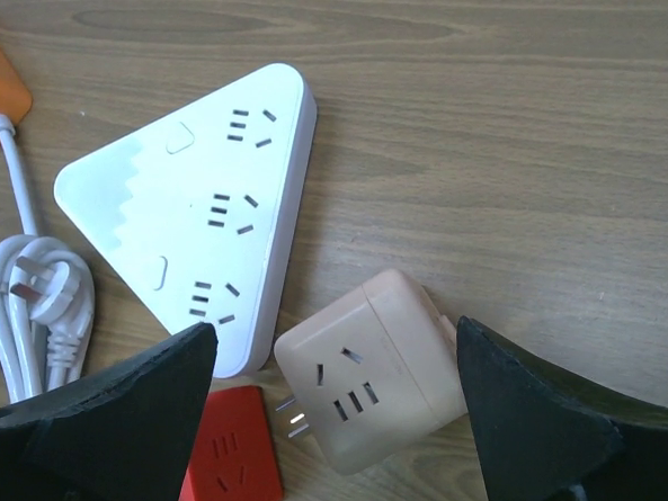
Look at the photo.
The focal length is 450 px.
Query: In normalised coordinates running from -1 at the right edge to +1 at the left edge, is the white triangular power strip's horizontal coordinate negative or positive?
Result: Positive
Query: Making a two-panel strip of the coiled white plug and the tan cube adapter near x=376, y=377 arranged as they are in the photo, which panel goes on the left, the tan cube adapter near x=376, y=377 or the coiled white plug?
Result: The coiled white plug
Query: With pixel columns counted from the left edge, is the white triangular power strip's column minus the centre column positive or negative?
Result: Negative
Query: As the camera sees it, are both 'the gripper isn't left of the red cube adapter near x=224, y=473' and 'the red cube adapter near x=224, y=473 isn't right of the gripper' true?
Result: Yes
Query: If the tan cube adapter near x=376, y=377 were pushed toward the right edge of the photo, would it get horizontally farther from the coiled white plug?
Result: Yes
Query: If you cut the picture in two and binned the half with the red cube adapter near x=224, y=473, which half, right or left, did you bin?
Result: Left
